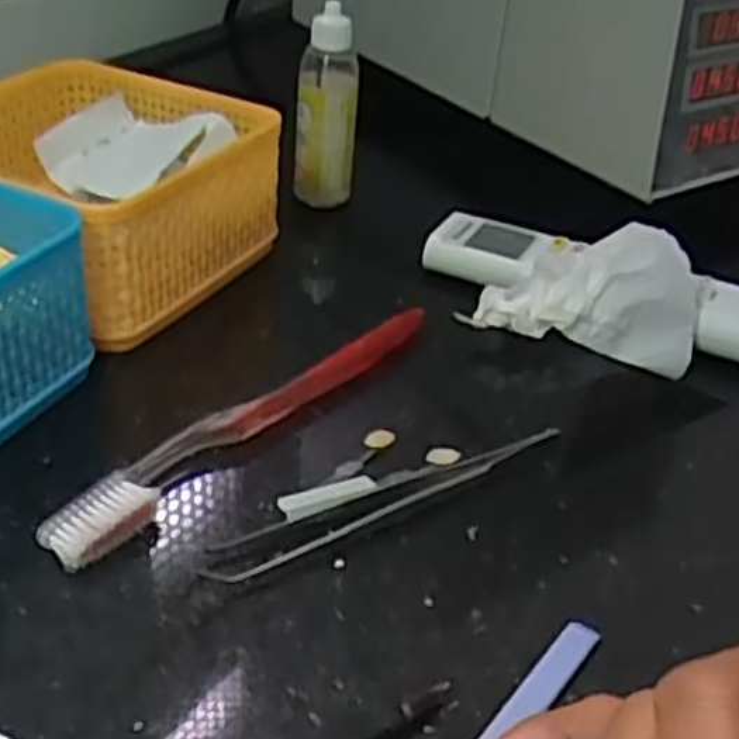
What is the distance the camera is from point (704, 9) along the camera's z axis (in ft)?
1.690

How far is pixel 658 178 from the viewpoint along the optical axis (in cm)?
53.9

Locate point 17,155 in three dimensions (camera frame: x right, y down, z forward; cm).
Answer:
(-17.1, -10.4, 48.1)

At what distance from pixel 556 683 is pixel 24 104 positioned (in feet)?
1.175

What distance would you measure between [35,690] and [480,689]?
0.121m

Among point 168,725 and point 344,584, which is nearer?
point 168,725

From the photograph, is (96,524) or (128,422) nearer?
(96,524)

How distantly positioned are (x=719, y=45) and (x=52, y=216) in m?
0.362

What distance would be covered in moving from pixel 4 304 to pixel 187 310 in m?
0.103

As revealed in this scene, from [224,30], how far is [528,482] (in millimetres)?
596

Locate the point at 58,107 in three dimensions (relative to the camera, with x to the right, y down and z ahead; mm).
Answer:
(-155, -130, 494)

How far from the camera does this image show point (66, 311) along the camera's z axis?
35.5cm

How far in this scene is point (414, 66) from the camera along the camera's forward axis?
2.142ft

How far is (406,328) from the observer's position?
0.412m

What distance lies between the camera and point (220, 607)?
11.37 inches

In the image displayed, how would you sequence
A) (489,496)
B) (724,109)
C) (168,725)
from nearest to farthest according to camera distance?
(168,725)
(489,496)
(724,109)

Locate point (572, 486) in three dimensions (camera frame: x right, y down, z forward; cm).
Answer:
(7.0, 4.0, 34.6)

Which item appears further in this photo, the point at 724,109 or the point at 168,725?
the point at 724,109

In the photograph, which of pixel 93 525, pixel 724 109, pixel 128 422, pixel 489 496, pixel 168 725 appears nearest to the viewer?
pixel 168 725

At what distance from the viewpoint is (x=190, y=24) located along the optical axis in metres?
0.836

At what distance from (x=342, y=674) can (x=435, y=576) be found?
48mm

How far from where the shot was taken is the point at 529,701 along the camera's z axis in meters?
0.270

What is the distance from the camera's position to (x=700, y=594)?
31.3cm
